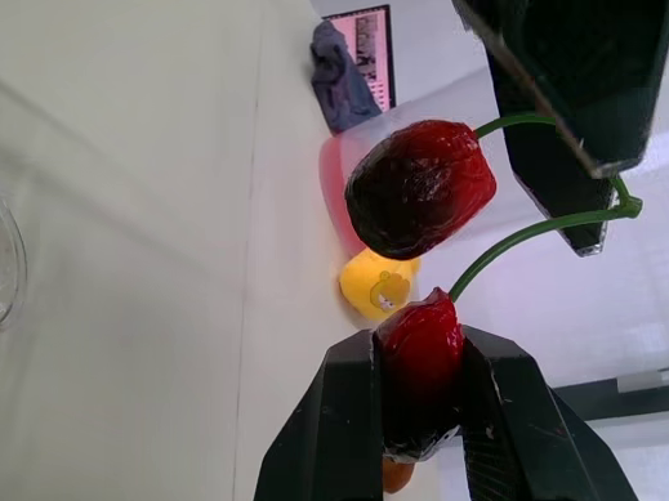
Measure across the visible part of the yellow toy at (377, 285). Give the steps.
Physical size ≈ 7.7 cm
Edges: (339, 277), (408, 292)
Size in the image = √((408 − 339)² + (292 − 277)²) = 71 px
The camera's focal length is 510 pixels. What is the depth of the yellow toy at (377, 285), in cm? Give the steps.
Distance = focal length × physical size / size in the image = 510 × 7.7 / 71 = 55.3 cm
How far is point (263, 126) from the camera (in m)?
0.475
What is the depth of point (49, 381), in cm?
23.6
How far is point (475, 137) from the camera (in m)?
0.098
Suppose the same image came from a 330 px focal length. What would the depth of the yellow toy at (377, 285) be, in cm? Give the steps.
Distance = focal length × physical size / size in the image = 330 × 7.7 / 71 = 35.8 cm
